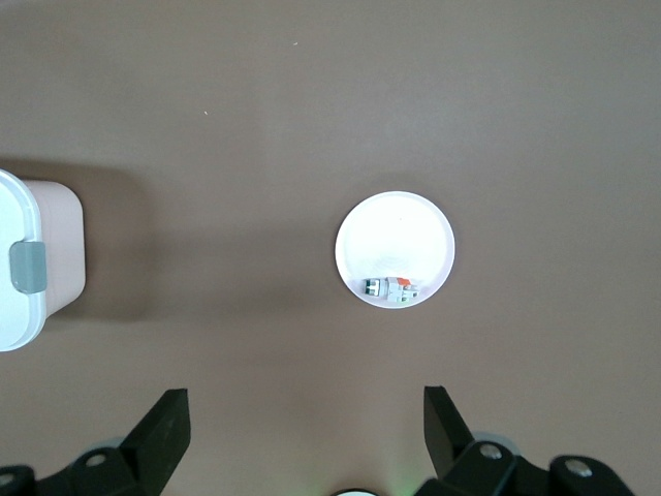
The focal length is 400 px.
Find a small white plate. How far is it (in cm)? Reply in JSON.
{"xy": [396, 235], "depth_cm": 62.9}
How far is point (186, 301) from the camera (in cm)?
66.0
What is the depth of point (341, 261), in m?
0.630
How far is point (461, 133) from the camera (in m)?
0.602
